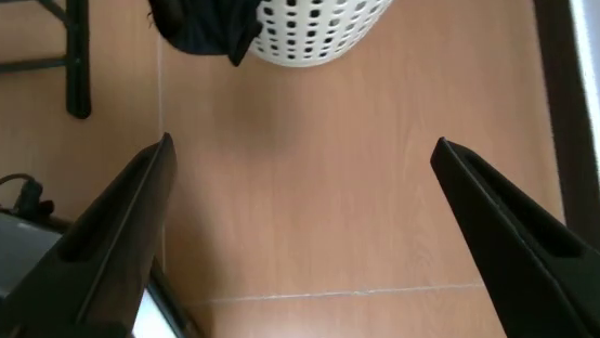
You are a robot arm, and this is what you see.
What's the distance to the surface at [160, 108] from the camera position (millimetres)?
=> 729
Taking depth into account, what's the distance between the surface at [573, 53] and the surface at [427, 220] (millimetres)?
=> 433
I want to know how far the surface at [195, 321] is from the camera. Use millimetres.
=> 678
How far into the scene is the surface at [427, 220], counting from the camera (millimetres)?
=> 717
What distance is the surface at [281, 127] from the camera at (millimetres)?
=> 730
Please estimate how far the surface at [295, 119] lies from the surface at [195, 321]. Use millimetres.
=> 453
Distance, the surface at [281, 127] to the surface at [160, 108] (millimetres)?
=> 261
